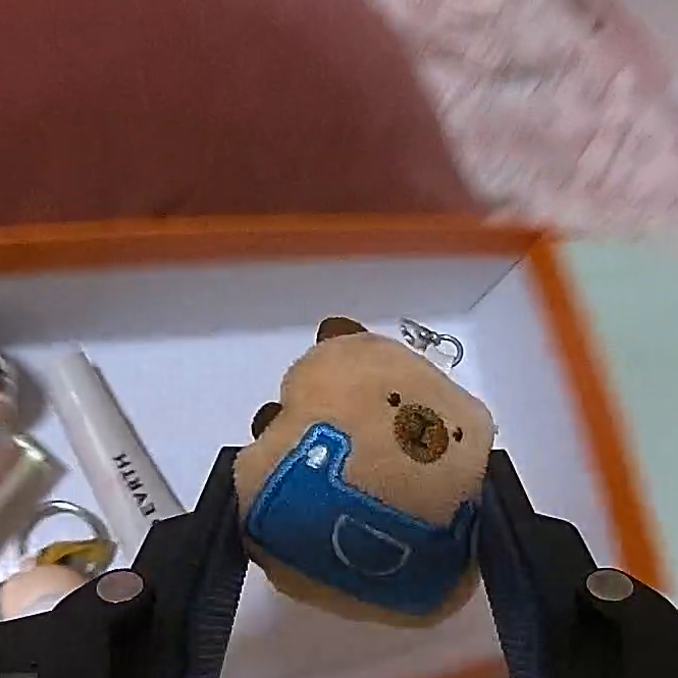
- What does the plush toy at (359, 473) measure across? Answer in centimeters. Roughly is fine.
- Maybe 4 centimeters.
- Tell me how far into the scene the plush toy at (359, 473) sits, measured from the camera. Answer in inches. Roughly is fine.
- Around 4 inches.
